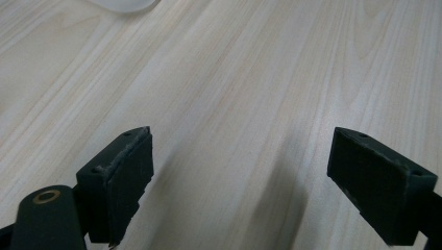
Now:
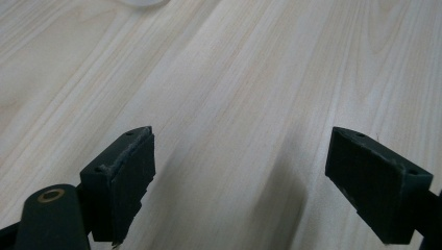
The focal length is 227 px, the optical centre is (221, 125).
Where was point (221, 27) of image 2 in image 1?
[207, 33]
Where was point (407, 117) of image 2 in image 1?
[392, 122]
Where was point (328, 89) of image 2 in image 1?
[315, 95]
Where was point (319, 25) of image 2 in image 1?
[305, 31]
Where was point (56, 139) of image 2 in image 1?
[35, 149]
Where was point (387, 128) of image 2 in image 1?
[373, 134]
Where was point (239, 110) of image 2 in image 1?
[224, 118]
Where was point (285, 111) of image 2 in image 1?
[270, 118]
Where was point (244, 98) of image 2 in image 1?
[229, 105]
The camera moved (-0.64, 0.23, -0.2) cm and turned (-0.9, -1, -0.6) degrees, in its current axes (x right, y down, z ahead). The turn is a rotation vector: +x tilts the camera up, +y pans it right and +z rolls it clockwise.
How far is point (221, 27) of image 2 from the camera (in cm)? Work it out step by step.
In image 1: (207, 33)
Lens distortion: small
Corrected for the turn = (207, 33) rotated by (0.9, 1, 0.6) degrees = (212, 29)
Shift in x = 212 − 221 = -9 px, too small to triangulate
Depth by eye ≈ 15.0 cm
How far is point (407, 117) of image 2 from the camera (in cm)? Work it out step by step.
In image 1: (392, 122)
Lens distortion: small
Corrected for the turn = (392, 122) rotated by (0.9, 1, 0.6) degrees = (398, 120)
Shift in x = 398 − 407 = -9 px, too small to triangulate
Depth by eye ≈ 13.4 cm
